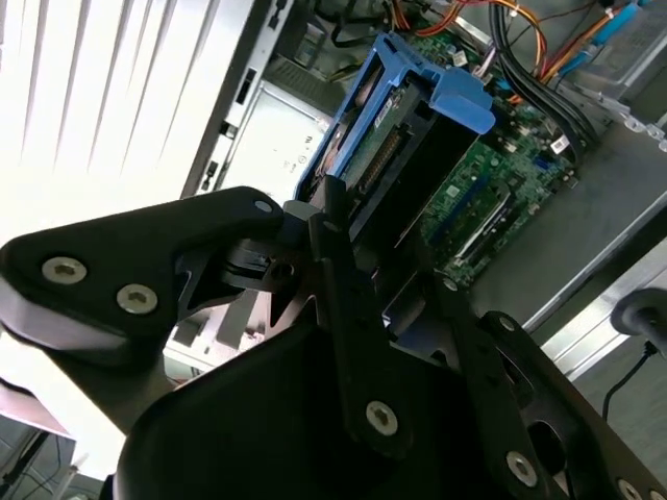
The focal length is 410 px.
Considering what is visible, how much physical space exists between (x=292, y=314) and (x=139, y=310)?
0.04 meters

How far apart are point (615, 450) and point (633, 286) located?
0.59m

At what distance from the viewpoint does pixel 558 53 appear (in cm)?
35.9

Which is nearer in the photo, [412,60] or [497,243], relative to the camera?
[412,60]

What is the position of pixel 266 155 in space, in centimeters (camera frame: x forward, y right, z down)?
(33.0, -5.3, -7.4)

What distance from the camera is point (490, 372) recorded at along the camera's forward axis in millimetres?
88

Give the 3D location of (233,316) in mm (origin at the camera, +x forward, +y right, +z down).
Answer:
(505, -120, 84)

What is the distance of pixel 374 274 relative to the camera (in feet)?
0.47

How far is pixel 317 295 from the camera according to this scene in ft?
0.30

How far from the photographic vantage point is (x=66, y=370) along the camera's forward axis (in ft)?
0.21

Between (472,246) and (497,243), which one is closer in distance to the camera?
(472,246)

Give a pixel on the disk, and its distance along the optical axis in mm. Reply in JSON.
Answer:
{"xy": [379, 155], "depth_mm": 136}

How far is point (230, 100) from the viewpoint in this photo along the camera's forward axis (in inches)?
11.79

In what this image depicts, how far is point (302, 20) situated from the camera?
0.921 ft

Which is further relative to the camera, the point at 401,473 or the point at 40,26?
the point at 40,26

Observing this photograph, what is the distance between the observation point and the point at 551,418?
9.6cm

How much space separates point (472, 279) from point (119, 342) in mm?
530
